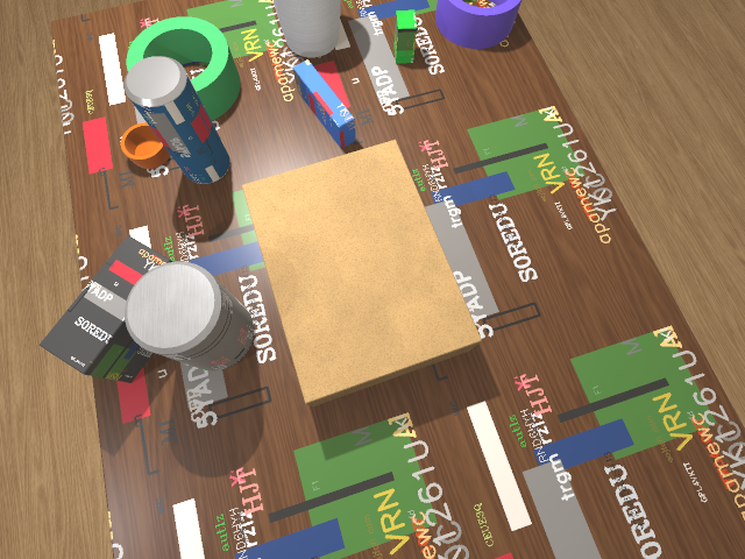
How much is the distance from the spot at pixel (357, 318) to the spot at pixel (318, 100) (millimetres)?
251 millimeters
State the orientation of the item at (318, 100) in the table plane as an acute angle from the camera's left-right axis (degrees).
56°
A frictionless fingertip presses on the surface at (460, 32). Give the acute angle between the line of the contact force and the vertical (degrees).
90°
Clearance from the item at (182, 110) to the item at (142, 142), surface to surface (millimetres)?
17 millimeters
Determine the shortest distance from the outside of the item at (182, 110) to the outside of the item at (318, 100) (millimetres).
110 millimeters
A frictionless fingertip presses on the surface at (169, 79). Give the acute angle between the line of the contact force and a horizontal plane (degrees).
90°
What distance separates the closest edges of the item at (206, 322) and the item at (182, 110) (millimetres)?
132 millimeters
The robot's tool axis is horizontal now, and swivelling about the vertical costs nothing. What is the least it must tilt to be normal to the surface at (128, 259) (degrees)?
90°
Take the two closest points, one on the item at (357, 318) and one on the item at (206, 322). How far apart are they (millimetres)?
32 millimeters
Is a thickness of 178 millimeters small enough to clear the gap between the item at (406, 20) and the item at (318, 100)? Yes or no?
no
